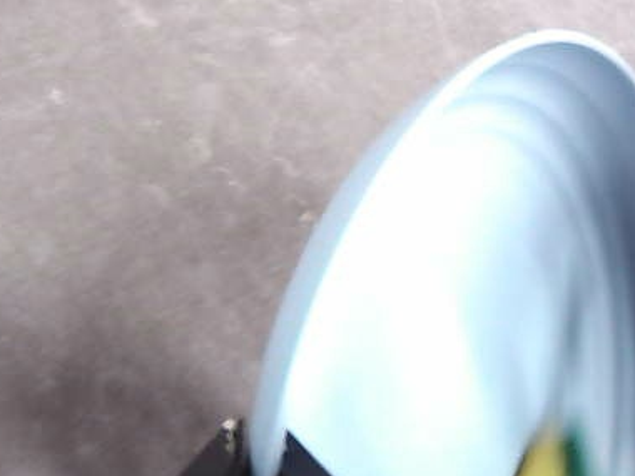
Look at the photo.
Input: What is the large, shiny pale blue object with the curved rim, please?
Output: A bowl or plate
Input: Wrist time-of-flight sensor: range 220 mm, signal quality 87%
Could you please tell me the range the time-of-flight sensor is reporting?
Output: The time-of-flight sensor reports a range of 220 mm.
Input: Between the plate at column 460, row 363 and point column 201, row 473, which is further from where the shot was taken?
Output: plate at column 460, row 363
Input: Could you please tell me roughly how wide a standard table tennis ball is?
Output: A standard table tennis ball is 40 mm in diameter.
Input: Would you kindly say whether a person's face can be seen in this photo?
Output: No, there isn't one.
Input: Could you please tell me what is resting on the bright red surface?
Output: The surface is actually a dull greyish brown, not bright red.
